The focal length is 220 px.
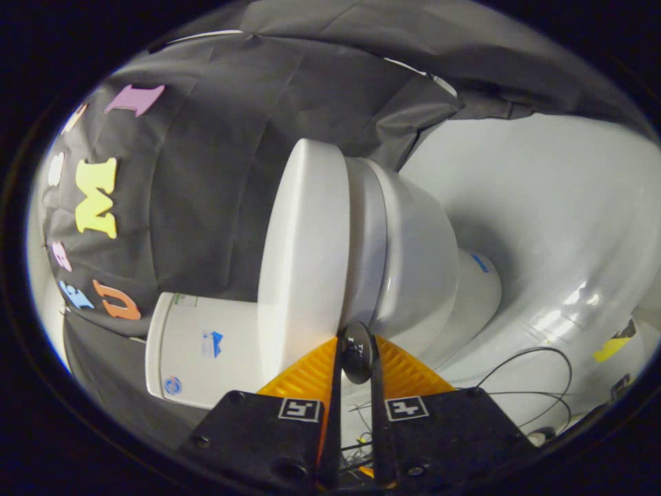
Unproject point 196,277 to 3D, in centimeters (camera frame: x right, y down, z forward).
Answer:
(-68.6, 16.3, 96.5)

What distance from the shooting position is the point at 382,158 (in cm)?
90.7

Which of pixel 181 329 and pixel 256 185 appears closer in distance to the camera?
pixel 181 329

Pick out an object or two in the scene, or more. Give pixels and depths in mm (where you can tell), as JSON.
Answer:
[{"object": "pale floor", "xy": [573, 207]}, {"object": "white cistern", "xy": [201, 348], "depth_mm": 397}, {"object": "seat", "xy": [366, 241]}, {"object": "white toilet", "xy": [394, 255]}]

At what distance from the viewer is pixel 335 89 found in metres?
0.648

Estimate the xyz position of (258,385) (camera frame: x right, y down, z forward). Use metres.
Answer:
(-0.166, 0.331, 0.365)

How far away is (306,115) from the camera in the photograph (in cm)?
73.5

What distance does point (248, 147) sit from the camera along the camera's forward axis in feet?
2.491

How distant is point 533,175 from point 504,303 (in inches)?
13.46

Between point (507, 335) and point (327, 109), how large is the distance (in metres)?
1.021

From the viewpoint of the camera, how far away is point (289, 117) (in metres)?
0.732

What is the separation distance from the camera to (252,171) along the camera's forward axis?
82.4 cm

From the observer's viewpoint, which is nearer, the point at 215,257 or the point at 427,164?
the point at 427,164

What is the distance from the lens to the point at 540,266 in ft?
0.922

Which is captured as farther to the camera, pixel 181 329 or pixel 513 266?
pixel 181 329

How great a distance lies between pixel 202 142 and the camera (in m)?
0.668

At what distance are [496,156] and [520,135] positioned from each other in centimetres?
11.1

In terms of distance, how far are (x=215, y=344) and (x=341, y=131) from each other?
95.8cm
